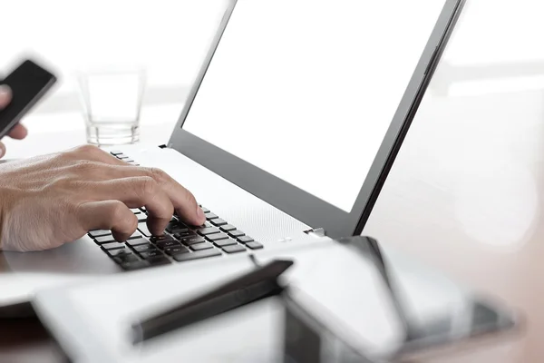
<question>Ignore everything else; how wide is the empty clear glass at (112, 106)? Report lengths in cm. Number only.</question>
<answer>8.3</answer>
<question>Ignore everything else; how wide is the black object on desk at (216, 301)? Report lengths in cm. Number only.</question>
<answer>1.3</answer>
<question>How long does the keyboard key at (198, 255) measure from end to end? Report lengths in cm. Number only.</question>
<answer>3.5</answer>
<question>Is it the empty clear glass at (112, 106) or the black object on desk at (216, 301) that's farther from the camera?</question>
<answer>empty clear glass</answer>
<question>How far away from the viewer does the laptop keyboard sit? Report lengths in cm. Number only.</question>
<answer>87.9</answer>
